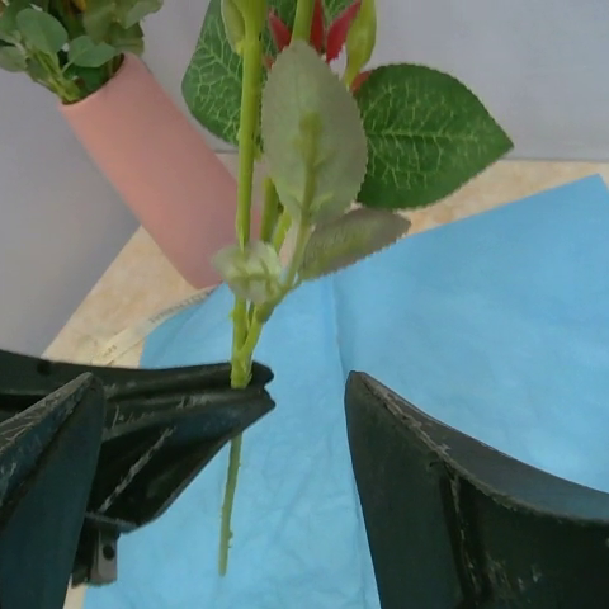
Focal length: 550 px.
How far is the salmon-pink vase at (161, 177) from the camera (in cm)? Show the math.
True span ~ 10.6 cm
Edge pixels: (126, 204), (206, 144)
Span in the image = sqrt((206 - 126)**2 + (204 - 144)**2) = 100 px
Depth = focal length * true span / span in the image = 550 * 10.6 / 100 = 58.3 cm
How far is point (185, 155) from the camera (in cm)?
55.7
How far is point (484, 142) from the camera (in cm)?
12.0
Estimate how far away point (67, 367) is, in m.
0.203
